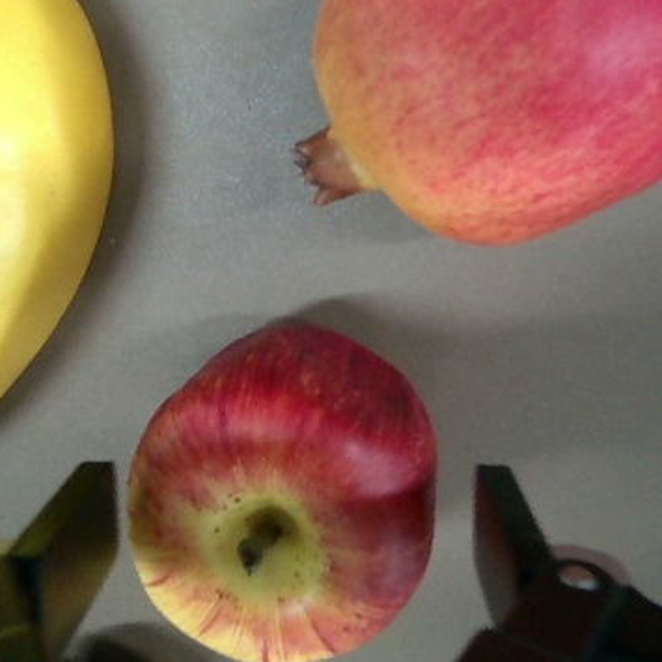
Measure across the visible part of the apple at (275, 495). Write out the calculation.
Actual span ~ 6.5 cm
Opposite edges: (127, 495), (435, 495)
Span in the image = 435 - 127 = 308 px
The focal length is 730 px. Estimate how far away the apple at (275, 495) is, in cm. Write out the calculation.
Depth = focal length * actual span / span in the image = 730 * 6.5 / 308 = 15.4 cm
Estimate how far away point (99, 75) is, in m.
0.184
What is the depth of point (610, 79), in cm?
11.5
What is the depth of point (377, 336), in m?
0.200
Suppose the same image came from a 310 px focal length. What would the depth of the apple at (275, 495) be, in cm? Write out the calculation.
Depth = focal length * actual span / span in the image = 310 * 6.5 / 308 = 6.5 cm
